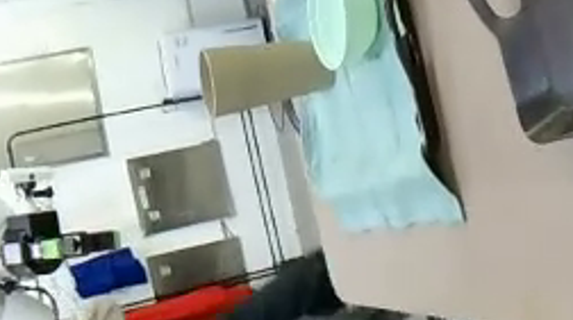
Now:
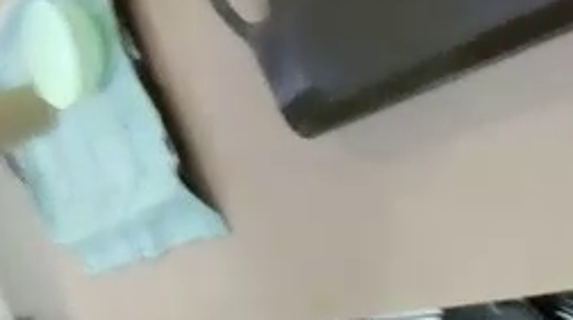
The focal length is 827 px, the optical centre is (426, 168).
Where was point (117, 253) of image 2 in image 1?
[367, 216]
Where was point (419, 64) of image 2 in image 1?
out of view
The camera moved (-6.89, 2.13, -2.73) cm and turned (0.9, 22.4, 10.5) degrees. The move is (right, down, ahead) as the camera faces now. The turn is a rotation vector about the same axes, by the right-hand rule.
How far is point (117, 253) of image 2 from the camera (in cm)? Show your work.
In image 1: (367, 216)
Lens distortion: too large to triangulate
Depth ≈ 94.2 cm
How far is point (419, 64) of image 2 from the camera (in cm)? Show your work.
In image 1: out of view, so can't triangulate
Depth ≈ 54.7 cm
